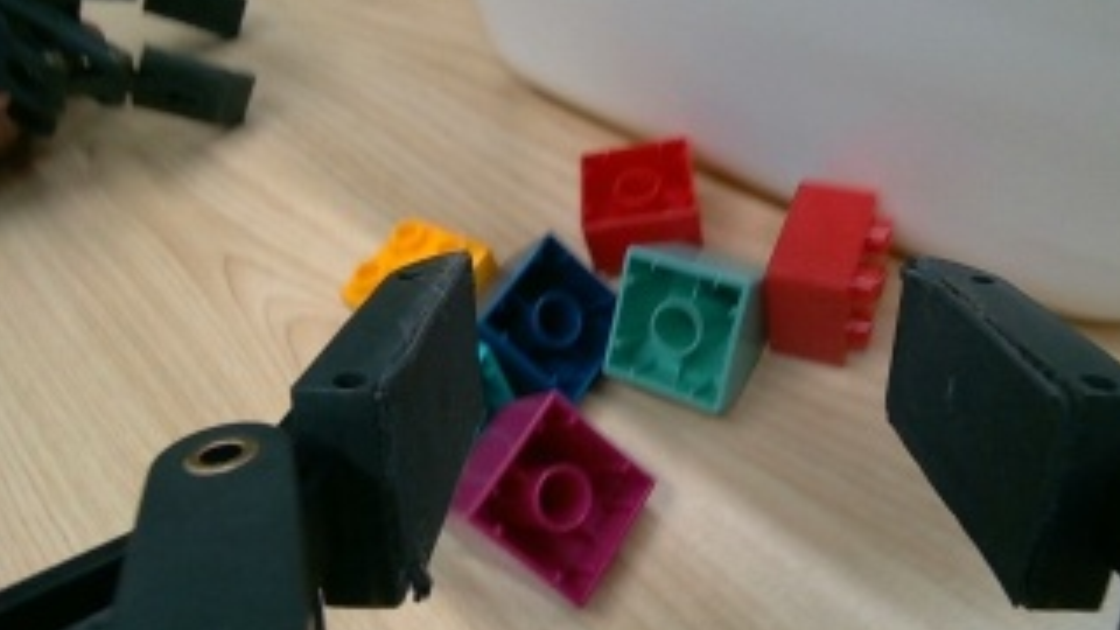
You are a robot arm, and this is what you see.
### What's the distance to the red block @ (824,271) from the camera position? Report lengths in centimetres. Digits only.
16.7

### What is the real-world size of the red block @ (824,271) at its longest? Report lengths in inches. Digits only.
1.7

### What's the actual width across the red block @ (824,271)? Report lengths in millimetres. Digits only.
24

